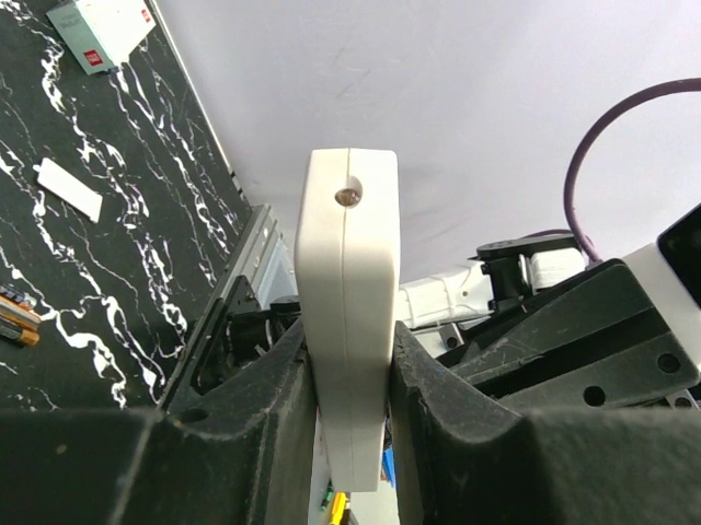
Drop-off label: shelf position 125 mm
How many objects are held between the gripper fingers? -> There is one object between the gripper fingers.
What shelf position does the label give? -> 125 mm
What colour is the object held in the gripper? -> The held object is white.
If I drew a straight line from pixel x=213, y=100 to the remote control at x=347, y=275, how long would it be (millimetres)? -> 701
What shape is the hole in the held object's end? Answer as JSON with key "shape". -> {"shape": "round"}
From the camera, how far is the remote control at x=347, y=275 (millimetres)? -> 85
